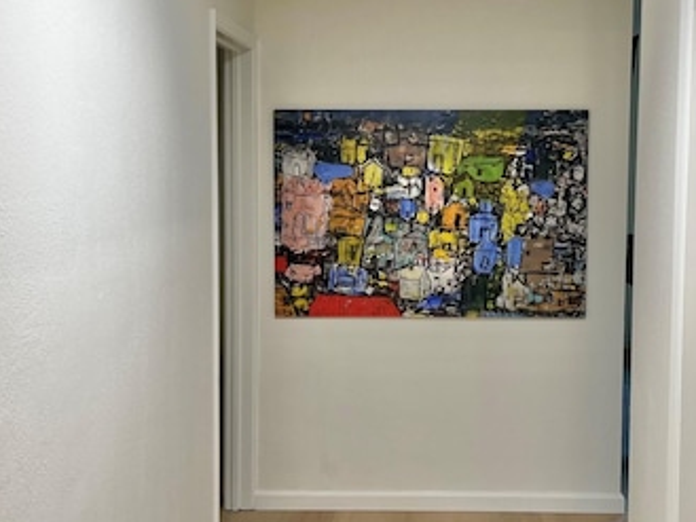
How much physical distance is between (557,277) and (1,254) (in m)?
2.85

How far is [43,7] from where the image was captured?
6.47 ft

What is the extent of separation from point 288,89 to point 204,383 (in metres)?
1.48

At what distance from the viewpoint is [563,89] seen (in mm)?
4121

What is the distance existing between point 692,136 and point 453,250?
1.68 m

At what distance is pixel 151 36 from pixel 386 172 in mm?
1700

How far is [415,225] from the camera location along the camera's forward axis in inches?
167

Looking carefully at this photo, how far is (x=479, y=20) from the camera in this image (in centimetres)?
413

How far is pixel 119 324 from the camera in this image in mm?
2466

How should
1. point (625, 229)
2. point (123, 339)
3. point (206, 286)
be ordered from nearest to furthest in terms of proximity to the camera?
point (123, 339), point (206, 286), point (625, 229)

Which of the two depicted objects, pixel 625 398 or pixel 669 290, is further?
pixel 625 398

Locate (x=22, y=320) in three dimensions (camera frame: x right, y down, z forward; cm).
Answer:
(-61, 11, 190)

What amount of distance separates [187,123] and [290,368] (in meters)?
1.61

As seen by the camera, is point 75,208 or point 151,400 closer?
point 75,208

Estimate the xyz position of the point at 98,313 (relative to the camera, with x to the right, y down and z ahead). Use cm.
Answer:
(-57, 12, 231)

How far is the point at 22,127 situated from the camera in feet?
6.17

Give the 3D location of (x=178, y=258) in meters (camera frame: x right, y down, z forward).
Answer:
(-0.51, -0.01, 3.02)

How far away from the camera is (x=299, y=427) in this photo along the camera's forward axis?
4399 millimetres

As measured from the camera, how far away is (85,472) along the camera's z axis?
2.24m

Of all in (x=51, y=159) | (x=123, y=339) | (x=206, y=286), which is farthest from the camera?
(x=206, y=286)

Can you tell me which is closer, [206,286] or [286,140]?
[206,286]

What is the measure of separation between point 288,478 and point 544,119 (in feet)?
6.42

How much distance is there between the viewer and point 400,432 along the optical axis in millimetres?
4362
